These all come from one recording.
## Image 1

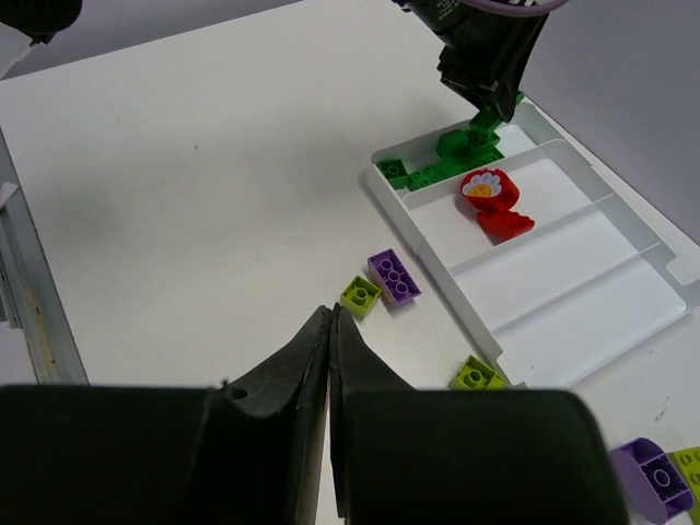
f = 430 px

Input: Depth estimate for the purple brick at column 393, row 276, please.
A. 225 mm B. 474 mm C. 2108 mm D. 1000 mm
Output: B
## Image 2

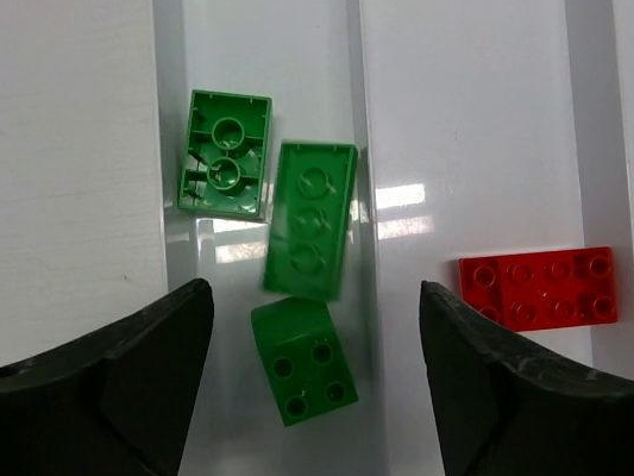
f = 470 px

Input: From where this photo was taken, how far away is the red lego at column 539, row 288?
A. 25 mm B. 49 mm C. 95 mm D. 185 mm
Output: D
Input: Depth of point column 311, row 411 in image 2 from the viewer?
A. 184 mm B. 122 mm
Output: A
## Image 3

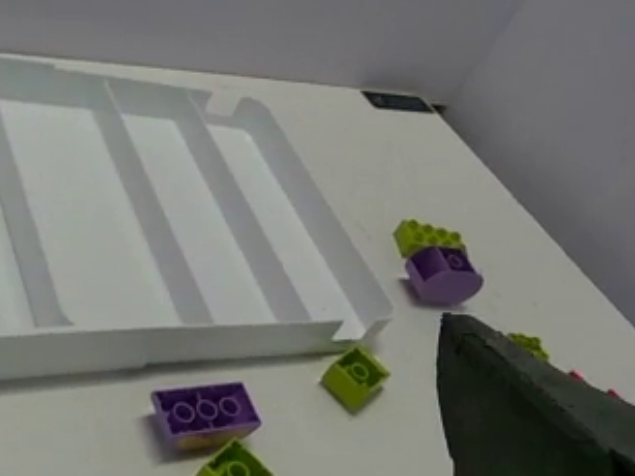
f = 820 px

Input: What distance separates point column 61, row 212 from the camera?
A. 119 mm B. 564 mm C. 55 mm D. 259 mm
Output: B
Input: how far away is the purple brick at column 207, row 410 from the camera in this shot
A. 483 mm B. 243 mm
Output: A
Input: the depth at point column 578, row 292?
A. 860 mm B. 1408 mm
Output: A
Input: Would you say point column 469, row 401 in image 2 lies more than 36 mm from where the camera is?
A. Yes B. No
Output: A
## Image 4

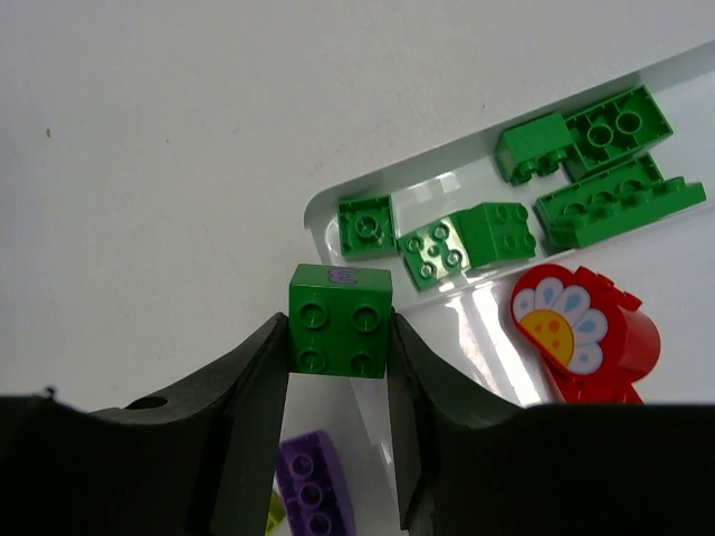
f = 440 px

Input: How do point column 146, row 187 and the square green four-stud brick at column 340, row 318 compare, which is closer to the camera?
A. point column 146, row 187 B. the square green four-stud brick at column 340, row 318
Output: B
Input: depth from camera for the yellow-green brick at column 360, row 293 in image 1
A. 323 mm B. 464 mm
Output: B
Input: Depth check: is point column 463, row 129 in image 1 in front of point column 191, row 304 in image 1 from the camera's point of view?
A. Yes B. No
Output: B
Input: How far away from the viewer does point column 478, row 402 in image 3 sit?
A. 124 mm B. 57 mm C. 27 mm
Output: A
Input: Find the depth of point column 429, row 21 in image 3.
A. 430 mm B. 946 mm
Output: B
